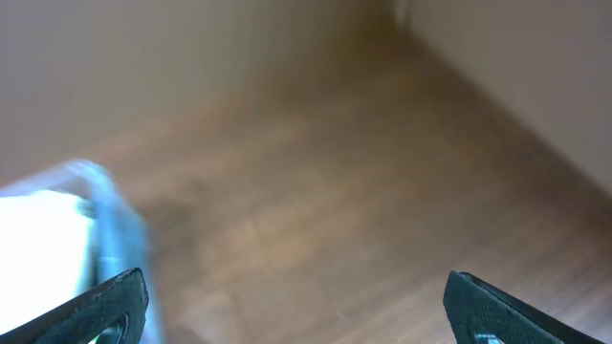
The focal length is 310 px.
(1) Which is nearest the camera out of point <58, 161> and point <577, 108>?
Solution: Of point <58, 161> and point <577, 108>, nearest the camera position is point <577, 108>.
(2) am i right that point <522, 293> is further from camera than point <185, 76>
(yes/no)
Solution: no
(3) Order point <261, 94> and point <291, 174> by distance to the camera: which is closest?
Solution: Comparing point <261, 94> with point <291, 174>, the nearer to the camera is point <291, 174>.
